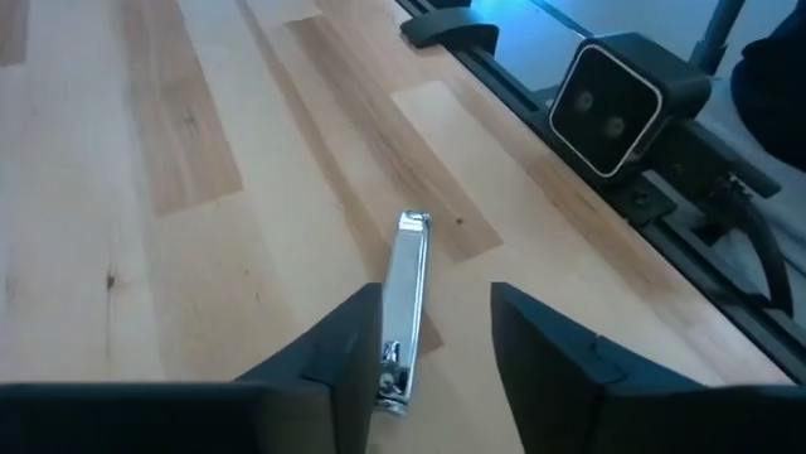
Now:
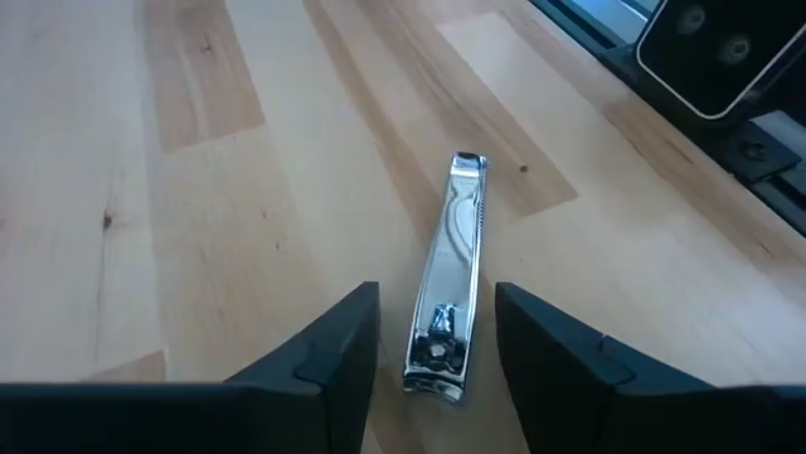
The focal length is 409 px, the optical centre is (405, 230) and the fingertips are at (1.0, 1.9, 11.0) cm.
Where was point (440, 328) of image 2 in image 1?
[388, 359]
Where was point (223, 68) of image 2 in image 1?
[205, 138]
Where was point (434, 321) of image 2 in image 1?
[384, 354]
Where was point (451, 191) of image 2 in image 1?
[399, 243]
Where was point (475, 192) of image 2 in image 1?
[419, 244]
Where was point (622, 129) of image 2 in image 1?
[541, 183]
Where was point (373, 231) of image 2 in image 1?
[335, 281]
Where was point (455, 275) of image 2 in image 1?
[402, 315]
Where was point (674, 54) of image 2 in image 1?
[575, 126]
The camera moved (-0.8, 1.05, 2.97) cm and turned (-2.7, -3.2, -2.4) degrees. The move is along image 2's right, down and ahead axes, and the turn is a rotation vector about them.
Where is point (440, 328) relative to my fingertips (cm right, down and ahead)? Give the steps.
Match in image 1: (388, 359)
Lens distortion: small
Without the rotation = (388, 359) rotated by (2.7, 3.2, 2.4) degrees = (406, 338)
Parallax in x = 406 − 440 = -34 px
Pixels from centre = 406 − 405 = 1 px
Depth = (focal length × move right − pixels from centre × move ahead) / parallax = (409 × (-0.8) − 1 × 2.97) / (-34) = (-327.2 − 2.97) / (-34) = -330.17 / (-34) = 9.7 cm
Right of the camera = (x − centre x) × depth / focal length = (440 − 405) × 9.7 / 409 = 0.8 cm
Down from the camera = (y − centre y) × depth / focal length = (328 − 230) × 9.7 / 409 = 2.3 cm
From the fingertips = (right, down, depth) − fingertips = (0.8, 2.3, 9.7) − (1.0, 1.9, 11.0) = (-0.2, 0.4, -1.3) cm
Is that point where the fingertips would close? yes
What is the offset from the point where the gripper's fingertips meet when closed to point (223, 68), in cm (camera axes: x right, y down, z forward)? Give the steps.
Match in image 1: (205, 138)
Lens distortion: small
Without the rotation = (205, 138) rotated by (2.7, 3.2, 2.4) degrees = (235, 112)
Parallax in y = 112 − 68 = 44 px
Pixels from centre = 112 − 230 = -118 px
Depth = (focal length × move down − pixels from centre × move ahead) / parallax = (409 × 1.05 − (-118) × 2.97) / 44 = (429.45 − (-350.46)) / 44 = 779.91 / 44 = 17.7 cm
Right of the camera ≈ -8.0 cm
Down from the camera ≈ -7.1 cm
From the fingertips = (right, down, depth) − fingertips = (-8.0, -7.1, 17.7) − (1.0, 1.9, 11.0) = (-9.0, -9.0, 6.7) cm
Is that point where the fingertips would close? no
